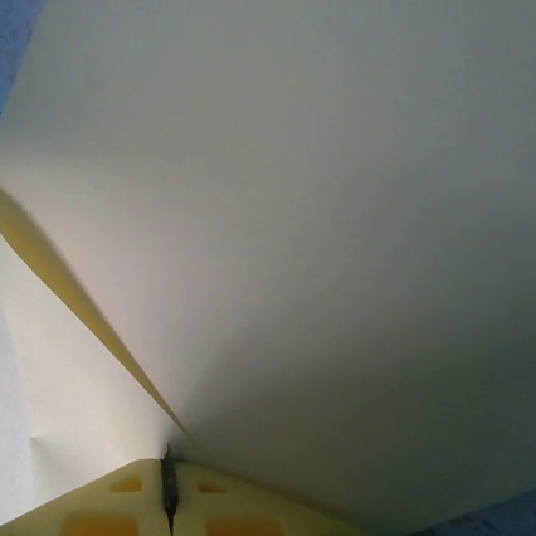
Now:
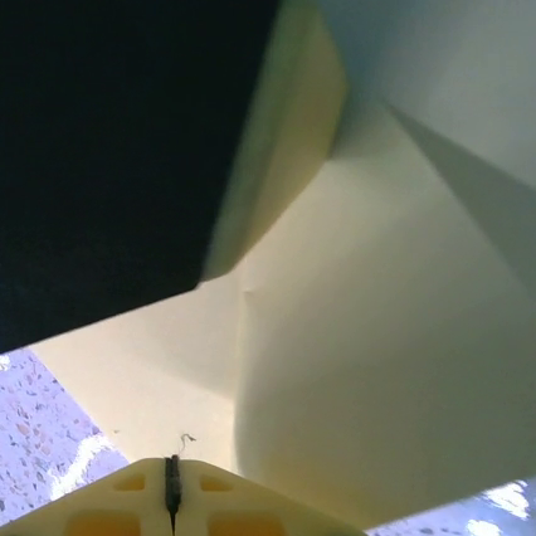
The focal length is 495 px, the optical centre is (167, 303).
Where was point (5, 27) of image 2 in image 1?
out of view
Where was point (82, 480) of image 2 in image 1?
out of view
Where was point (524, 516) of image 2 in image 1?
out of view
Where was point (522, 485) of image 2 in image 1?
out of view
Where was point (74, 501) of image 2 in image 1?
on the gripper
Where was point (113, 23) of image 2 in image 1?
out of view
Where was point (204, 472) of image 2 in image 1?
on the gripper
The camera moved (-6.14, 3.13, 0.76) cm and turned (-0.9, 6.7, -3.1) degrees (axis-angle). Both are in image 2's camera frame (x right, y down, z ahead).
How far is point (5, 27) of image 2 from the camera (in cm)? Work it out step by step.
In image 1: out of view, so can't triangulate
Depth by eye ≈ 4.1 cm
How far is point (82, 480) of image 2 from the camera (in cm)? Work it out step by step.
In image 1: out of view, so can't triangulate
Depth by eye ≈ 15.1 cm
